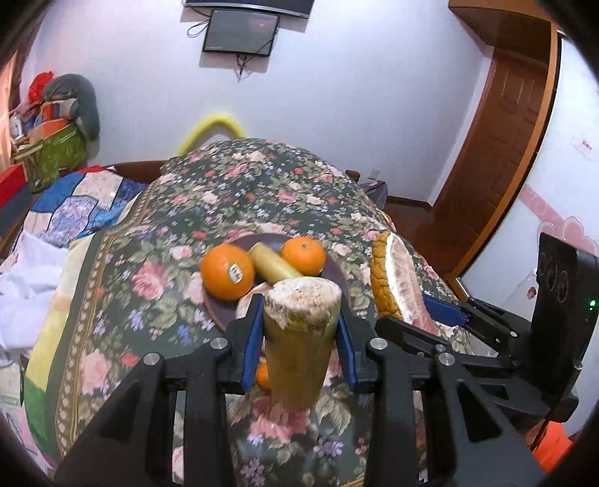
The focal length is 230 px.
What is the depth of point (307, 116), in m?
1.382
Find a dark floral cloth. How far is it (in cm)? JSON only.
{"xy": [138, 301], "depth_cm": 22.2}
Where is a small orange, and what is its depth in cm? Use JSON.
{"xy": [227, 271], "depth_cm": 23.9}
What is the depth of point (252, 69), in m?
1.076
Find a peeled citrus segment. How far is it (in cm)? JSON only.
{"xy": [394, 281], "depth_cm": 14.7}
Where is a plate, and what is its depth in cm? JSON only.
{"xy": [221, 311], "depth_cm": 24.7}
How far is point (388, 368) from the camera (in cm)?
6.1
